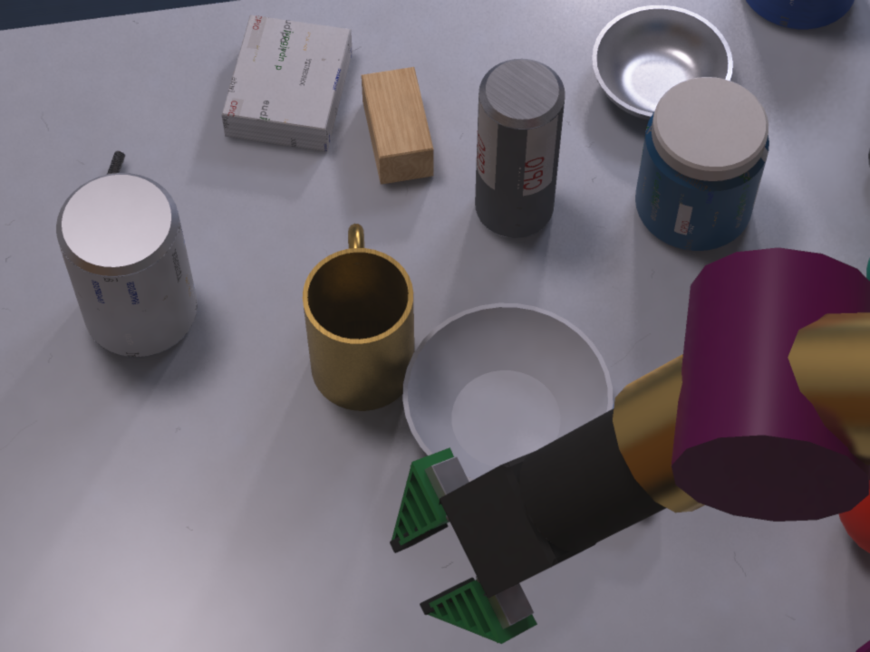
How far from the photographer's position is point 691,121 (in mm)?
1191

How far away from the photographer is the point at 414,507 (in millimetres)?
977

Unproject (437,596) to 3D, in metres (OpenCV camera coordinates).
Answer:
(0.001, 0.140, 0.981)

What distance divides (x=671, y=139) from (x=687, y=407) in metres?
0.378

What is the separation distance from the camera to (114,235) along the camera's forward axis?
3.723ft

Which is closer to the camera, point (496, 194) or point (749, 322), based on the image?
point (749, 322)

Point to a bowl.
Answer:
(502,384)

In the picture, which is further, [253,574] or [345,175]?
[345,175]

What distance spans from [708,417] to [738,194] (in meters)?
0.402

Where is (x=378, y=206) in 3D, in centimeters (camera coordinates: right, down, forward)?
(-3.8, -8.0, 127.6)

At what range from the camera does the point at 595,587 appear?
1142 mm

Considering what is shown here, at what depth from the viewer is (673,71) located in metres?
1.326

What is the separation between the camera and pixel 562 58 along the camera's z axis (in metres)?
1.337

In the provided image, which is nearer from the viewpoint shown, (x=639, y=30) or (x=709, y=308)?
(x=709, y=308)

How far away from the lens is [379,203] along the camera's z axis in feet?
4.190

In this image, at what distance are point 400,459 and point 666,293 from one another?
0.211 meters

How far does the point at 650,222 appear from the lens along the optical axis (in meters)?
1.251

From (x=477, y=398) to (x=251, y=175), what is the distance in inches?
9.06
